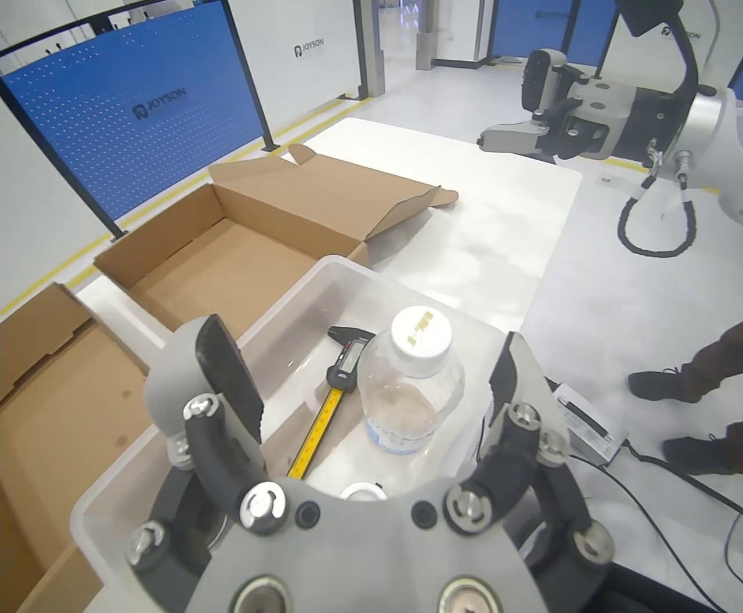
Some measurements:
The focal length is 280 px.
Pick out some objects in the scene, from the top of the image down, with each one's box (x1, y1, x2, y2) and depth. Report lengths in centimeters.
1. blue partition panel: [3, 2, 262, 219], 165.8 cm
2. brown cardboard box: [95, 145, 458, 338], 45.5 cm
3. translucent plastic bin: [71, 256, 505, 611], 29.5 cm
4. clear plastic bottle: [357, 306, 465, 455], 14.2 cm
5. black shoe: [627, 369, 698, 403], 90.3 cm

